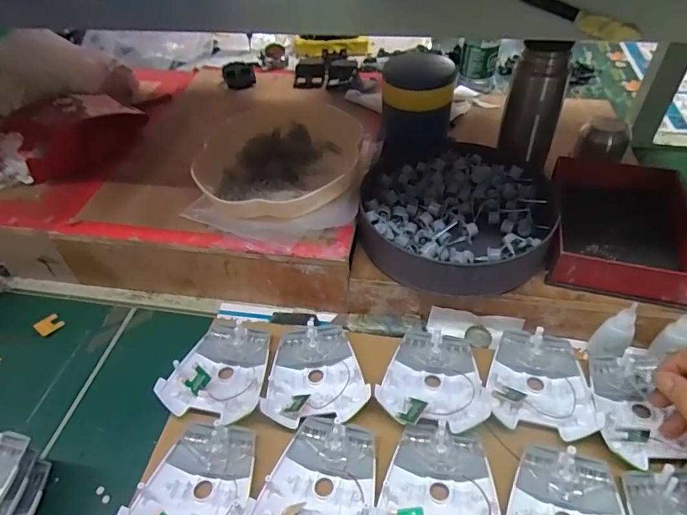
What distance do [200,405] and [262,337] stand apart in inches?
3.69

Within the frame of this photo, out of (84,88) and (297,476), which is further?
(84,88)

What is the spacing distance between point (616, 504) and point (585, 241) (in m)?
0.26

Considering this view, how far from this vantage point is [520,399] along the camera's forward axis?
42.9cm

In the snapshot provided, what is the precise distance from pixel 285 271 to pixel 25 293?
347mm

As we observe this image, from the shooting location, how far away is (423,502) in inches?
15.01

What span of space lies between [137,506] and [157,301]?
247 millimetres

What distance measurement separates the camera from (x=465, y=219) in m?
0.53

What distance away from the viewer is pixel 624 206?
0.51 meters

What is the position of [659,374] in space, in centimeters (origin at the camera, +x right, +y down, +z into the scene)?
(26.3, 9.8, 38.4)

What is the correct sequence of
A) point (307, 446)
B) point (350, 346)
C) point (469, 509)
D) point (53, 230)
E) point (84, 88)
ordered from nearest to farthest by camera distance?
1. point (469, 509)
2. point (307, 446)
3. point (350, 346)
4. point (53, 230)
5. point (84, 88)

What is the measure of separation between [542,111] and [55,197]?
60.5cm

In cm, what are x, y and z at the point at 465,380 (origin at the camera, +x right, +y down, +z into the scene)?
(12.0, 12.0, 45.1)

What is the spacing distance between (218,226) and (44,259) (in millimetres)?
242

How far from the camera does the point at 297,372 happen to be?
1.543ft

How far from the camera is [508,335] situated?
1.602 ft

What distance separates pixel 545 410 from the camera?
0.43 meters

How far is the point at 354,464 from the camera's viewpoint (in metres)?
0.40

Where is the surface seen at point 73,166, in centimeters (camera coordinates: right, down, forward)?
(-35.1, -11.9, 59.9)

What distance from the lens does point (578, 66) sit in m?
0.95

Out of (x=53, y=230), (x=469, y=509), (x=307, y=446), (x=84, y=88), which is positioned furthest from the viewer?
(x=84, y=88)

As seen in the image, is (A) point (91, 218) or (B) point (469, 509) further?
(A) point (91, 218)

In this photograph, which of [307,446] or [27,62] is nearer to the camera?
[307,446]
